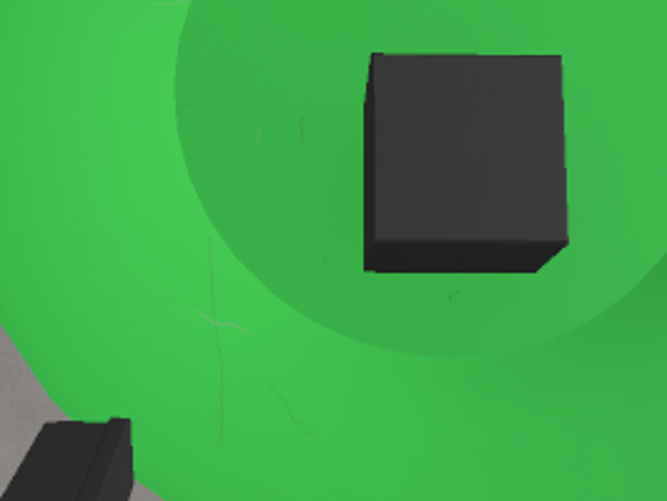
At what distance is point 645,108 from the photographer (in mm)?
222

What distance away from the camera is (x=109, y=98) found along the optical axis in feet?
0.707

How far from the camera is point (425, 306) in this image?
21.5cm

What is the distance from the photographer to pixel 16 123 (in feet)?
0.691

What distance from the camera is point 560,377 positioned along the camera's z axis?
21.0cm

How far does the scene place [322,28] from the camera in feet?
0.733
